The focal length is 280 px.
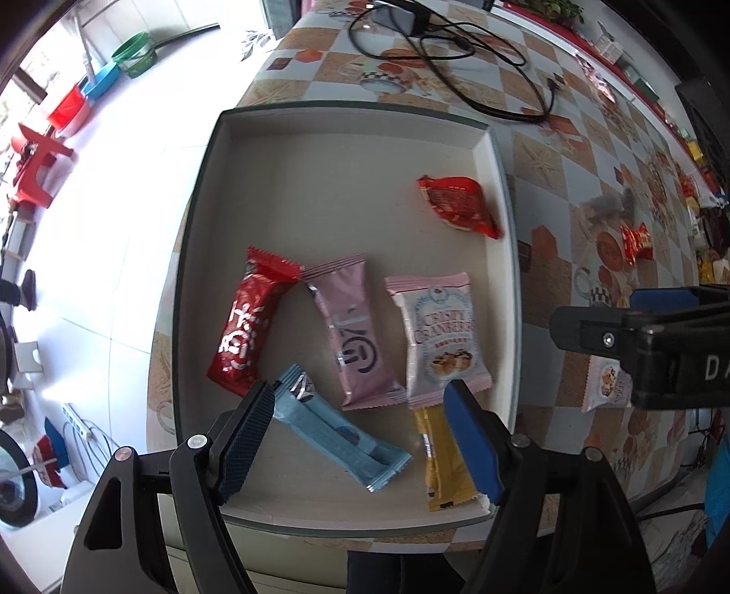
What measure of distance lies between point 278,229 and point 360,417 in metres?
0.13

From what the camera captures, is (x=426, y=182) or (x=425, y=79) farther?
(x=425, y=79)

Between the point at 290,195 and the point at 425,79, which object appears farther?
the point at 425,79

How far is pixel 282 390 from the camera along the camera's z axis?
0.524 ft

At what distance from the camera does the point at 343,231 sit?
0.18 meters

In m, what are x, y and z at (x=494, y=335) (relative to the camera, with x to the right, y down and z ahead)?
(0.092, 0.016, 0.175)

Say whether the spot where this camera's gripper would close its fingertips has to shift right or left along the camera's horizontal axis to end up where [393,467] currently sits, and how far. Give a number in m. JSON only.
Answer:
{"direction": "right", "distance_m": 0.022}

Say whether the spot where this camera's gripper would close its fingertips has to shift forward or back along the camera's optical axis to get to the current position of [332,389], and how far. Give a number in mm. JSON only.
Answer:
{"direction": "forward", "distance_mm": 39}

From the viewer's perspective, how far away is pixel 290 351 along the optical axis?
171mm

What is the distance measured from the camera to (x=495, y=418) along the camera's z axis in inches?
3.09

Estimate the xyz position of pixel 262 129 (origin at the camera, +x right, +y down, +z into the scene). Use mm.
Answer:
(-76, -142, 176)

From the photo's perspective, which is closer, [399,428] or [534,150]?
[399,428]

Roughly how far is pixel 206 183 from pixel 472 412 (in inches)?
7.76

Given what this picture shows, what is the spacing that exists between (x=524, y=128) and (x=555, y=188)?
0.235ft

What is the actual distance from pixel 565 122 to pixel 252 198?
1.167 feet

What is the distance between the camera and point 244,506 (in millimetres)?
147

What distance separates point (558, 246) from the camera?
0.19 m

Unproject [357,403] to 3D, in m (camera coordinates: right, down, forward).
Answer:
(-0.001, 0.054, 0.160)

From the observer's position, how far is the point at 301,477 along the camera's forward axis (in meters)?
0.16

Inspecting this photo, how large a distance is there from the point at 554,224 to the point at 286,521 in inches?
12.19

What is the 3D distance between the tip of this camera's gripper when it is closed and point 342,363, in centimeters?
2.9

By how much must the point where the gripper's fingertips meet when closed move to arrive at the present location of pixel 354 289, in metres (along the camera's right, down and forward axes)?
(-0.003, -0.048, 0.034)

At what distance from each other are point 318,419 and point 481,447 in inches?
4.23

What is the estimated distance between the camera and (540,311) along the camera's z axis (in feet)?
0.61

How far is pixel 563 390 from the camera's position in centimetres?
18.3
